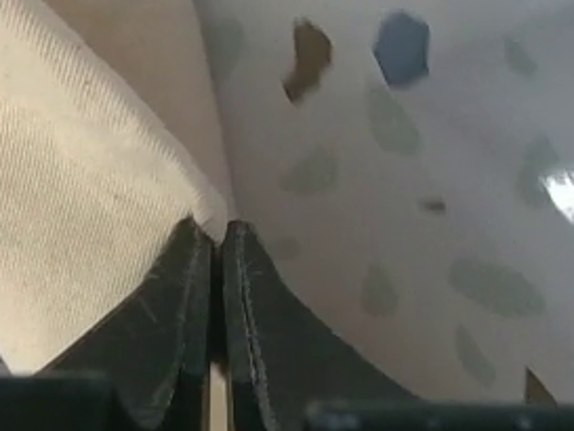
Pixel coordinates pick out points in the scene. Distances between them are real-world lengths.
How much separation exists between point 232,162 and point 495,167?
0.06 metres

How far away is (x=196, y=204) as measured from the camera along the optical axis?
0.455 ft

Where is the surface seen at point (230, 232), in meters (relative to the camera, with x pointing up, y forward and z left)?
(-0.003, 0.133, 0.009)

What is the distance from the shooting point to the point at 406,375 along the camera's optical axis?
203 millimetres

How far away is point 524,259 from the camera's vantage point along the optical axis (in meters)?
0.17

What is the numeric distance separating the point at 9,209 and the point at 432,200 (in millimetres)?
86

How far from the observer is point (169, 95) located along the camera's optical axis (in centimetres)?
16.8

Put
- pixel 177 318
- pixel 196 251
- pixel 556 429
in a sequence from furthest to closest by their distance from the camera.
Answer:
pixel 196 251 → pixel 177 318 → pixel 556 429

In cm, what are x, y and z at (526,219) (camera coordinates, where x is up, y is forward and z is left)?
(-0.1, 16.9, -4.8)

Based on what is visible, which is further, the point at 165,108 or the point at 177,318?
the point at 165,108

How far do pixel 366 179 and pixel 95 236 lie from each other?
0.06 m

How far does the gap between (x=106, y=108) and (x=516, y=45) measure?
0.249ft

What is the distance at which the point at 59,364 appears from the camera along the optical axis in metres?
0.08

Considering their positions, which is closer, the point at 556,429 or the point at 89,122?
the point at 556,429

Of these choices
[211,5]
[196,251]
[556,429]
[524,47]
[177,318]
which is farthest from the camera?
[211,5]

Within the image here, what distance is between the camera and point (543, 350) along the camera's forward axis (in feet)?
0.60

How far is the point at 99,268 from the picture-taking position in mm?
148

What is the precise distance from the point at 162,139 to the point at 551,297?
0.292 feet

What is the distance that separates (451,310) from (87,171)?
9.0 cm

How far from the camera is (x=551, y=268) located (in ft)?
0.56

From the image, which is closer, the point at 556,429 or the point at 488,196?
the point at 556,429

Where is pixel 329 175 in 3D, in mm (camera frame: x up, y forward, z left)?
(9, 186, -9)

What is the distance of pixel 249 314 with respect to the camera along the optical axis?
3.86 inches
